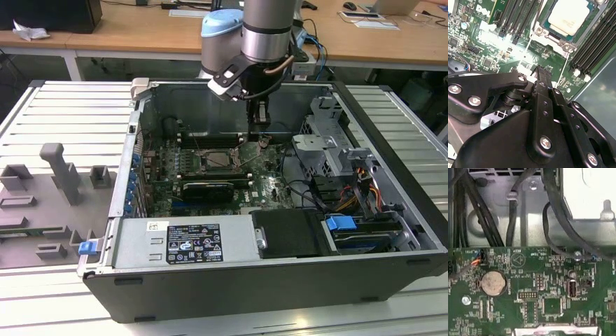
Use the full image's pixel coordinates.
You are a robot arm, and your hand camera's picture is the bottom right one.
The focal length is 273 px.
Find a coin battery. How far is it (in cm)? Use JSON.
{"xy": [492, 283], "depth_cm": 22.3}
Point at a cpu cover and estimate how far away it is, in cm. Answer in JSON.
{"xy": [555, 332], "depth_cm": 22.3}
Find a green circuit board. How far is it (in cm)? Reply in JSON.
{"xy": [541, 295], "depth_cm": 23.0}
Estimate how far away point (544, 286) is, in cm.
23.1
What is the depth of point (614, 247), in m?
0.232
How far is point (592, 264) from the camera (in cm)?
23.2
